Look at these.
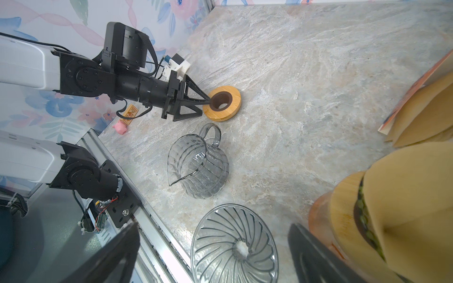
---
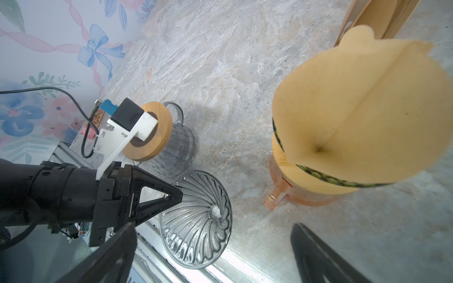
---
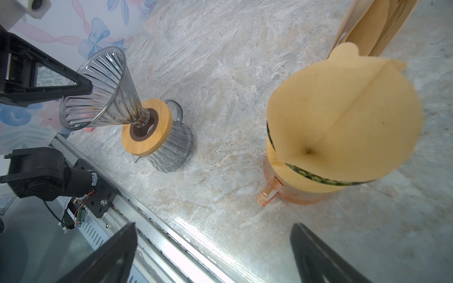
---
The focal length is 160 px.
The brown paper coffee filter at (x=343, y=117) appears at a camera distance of fifteen centimetres.
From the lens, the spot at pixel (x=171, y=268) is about twenty-eight centimetres away.
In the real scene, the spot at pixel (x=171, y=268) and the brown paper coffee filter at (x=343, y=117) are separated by thirty-three centimetres, point to point.
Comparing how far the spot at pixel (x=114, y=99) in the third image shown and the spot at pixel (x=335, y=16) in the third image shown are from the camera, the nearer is the spot at pixel (x=114, y=99) in the third image shown.
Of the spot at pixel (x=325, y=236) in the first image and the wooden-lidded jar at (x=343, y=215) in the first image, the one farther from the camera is the spot at pixel (x=325, y=236) in the first image.
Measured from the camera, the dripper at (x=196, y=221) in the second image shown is twenty-five centimetres away.
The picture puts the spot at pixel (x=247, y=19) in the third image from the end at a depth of fifty-eight centimetres.
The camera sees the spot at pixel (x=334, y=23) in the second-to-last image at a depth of thirty-two centimetres.
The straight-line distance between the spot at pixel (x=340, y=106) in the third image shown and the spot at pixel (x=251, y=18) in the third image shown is forty-one centimetres.
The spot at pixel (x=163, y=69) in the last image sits forty-nine centimetres from the camera.
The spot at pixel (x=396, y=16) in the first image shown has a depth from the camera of thirty-seven centimetres.
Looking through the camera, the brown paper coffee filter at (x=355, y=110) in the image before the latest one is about thirteen centimetres away.
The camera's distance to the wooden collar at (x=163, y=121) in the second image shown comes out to twenty-five centimetres.
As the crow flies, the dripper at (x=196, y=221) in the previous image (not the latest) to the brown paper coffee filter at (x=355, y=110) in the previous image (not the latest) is twenty-three centimetres.
